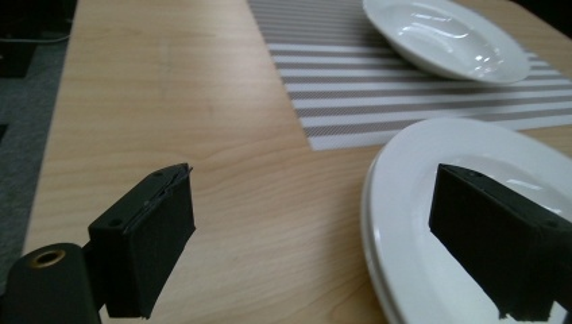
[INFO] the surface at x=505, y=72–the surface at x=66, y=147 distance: 42cm
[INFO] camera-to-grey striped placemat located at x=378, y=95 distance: 30cm
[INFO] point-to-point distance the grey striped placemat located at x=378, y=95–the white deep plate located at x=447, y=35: 20cm
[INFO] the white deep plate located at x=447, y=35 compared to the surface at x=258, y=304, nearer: the surface at x=258, y=304
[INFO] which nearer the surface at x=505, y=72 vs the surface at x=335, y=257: the surface at x=335, y=257
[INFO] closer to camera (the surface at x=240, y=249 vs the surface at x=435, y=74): the surface at x=240, y=249
